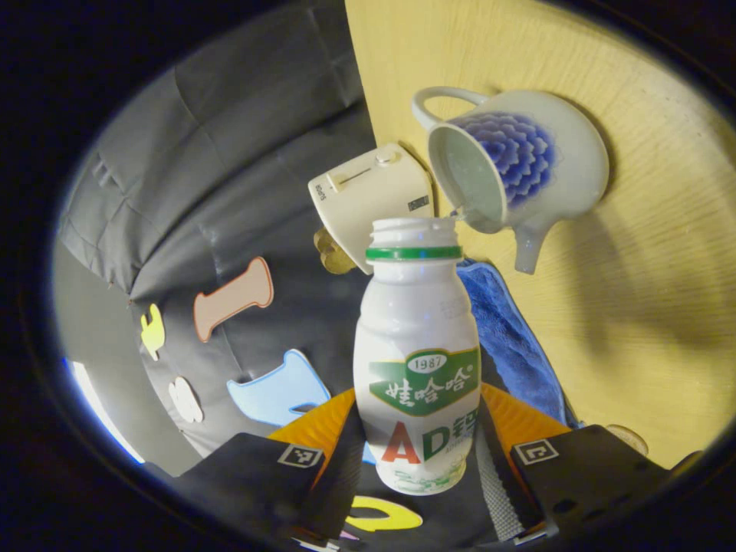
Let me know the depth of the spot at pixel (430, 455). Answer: 8.4 centimetres.
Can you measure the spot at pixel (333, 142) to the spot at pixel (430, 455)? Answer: 68.0 centimetres.
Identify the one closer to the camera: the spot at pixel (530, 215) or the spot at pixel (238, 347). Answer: The spot at pixel (530, 215).
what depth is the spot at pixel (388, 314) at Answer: 8.9 centimetres.
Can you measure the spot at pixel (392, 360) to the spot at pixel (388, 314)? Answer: 1.9 centimetres.
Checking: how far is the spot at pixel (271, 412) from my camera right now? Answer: 48.2 centimetres.
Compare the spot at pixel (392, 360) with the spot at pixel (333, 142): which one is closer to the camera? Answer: The spot at pixel (392, 360).
